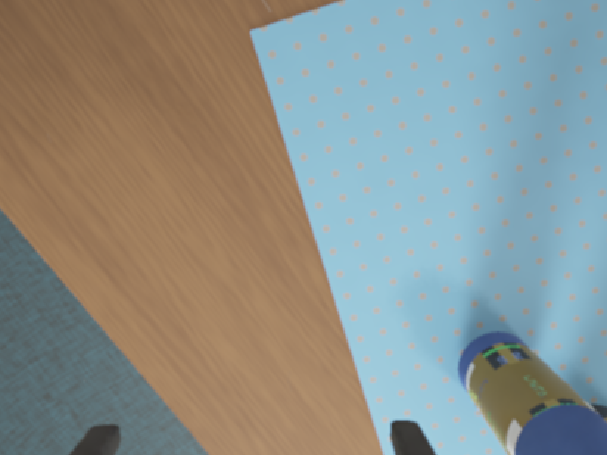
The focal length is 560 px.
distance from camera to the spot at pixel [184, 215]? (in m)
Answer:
It's 0.300 m away.
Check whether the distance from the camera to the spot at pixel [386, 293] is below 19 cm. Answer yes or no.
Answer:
No.
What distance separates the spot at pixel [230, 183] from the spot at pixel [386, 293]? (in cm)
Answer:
About 10.6 cm.
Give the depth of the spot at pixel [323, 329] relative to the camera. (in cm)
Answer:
Depth: 31.7 cm.
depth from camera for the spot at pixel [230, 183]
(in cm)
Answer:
It's roughly 29.8 cm from the lens.
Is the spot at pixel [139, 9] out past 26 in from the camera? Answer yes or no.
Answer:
No.
